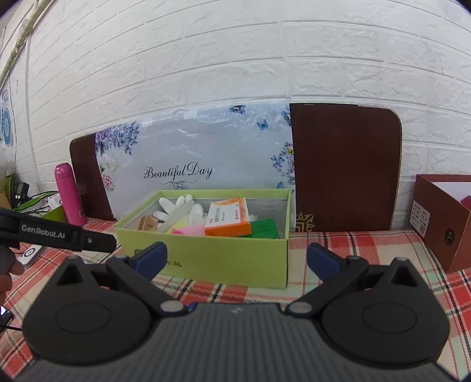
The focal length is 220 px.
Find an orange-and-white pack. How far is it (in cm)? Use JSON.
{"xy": [228, 217], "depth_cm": 33.3}
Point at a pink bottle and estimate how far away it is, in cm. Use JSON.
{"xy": [64, 175], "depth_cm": 49.2}
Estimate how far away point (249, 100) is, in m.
0.385
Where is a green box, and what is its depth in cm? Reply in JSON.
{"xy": [249, 261], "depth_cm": 27.2}
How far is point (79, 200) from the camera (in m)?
0.545
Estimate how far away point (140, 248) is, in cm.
32.0
